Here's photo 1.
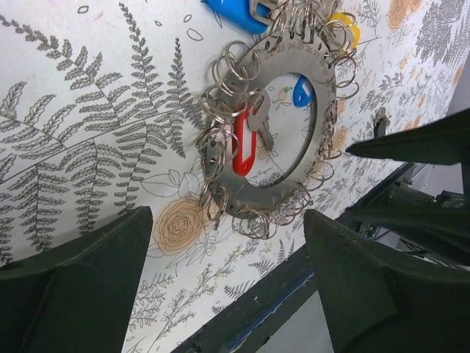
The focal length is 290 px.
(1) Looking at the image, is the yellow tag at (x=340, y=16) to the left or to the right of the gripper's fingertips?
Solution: right
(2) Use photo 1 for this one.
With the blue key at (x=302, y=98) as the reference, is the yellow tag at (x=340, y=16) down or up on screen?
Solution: up
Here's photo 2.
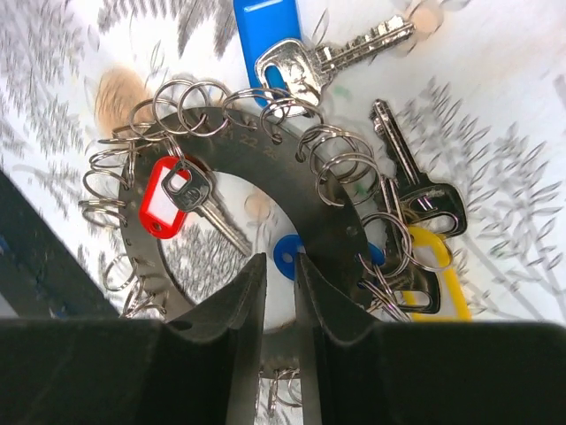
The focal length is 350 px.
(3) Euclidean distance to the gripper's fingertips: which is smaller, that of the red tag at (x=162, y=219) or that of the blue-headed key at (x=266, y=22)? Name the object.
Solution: the red tag
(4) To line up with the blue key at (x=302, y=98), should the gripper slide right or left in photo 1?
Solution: right
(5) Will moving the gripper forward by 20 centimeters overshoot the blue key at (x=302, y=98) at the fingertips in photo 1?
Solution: yes
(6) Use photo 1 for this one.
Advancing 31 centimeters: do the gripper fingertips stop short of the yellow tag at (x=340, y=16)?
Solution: no
